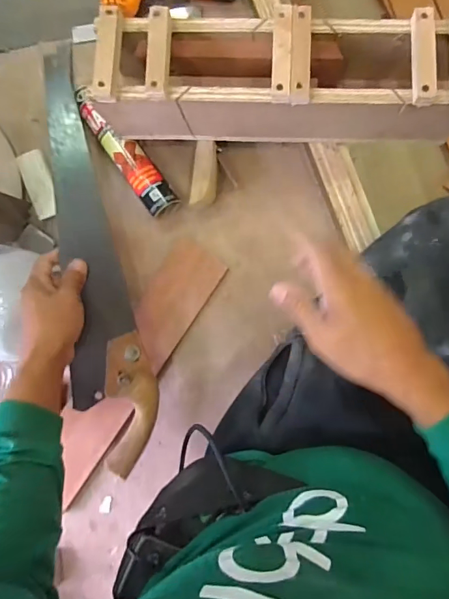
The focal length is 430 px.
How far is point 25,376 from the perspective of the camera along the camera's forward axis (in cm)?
48.1

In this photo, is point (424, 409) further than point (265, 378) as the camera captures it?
No

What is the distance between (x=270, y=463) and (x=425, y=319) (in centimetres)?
23.0

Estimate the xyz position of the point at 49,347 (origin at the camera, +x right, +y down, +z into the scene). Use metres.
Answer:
(-0.189, 0.051, 0.498)

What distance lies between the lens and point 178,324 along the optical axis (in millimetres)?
631

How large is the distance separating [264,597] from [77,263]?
17.64 inches

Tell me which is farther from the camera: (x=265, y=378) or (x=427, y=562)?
(x=265, y=378)

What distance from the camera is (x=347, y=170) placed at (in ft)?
1.90

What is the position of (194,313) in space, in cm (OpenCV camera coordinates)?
(-4.0, 1.9, 63.1)

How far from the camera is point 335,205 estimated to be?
0.57m

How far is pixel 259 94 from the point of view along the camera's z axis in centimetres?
46.7

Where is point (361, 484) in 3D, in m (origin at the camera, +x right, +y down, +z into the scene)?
(0.126, 0.168, 0.390)

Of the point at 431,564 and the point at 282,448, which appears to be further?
the point at 282,448

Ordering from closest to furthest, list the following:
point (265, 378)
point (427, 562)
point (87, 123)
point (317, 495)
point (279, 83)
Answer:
point (427, 562) < point (317, 495) < point (279, 83) < point (265, 378) < point (87, 123)

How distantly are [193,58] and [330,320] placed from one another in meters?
0.38

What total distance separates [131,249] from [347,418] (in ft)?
1.25

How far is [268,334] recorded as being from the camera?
0.63m

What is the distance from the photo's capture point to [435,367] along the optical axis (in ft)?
1.17

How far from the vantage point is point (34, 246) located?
665 mm

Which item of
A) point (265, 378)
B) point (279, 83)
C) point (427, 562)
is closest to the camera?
point (427, 562)

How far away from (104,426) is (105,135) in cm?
41.5

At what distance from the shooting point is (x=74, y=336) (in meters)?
0.53

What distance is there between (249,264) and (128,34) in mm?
327
